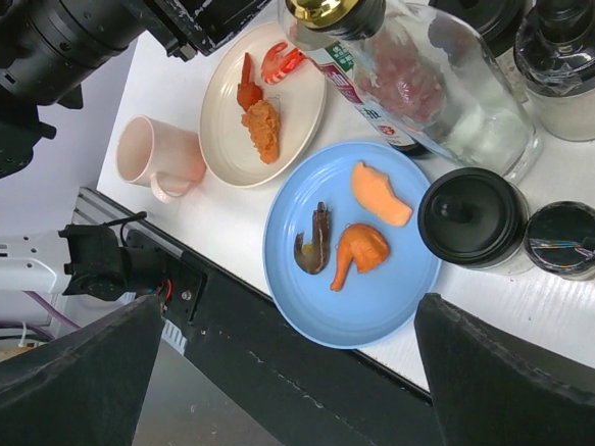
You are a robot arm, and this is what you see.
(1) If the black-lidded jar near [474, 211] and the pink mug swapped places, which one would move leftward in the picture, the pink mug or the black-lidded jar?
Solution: The black-lidded jar
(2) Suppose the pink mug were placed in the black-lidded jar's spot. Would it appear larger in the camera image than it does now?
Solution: Yes
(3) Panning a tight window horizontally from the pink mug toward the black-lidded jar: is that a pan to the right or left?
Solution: Right
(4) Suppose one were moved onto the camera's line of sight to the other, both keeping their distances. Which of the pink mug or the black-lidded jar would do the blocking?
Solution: The black-lidded jar
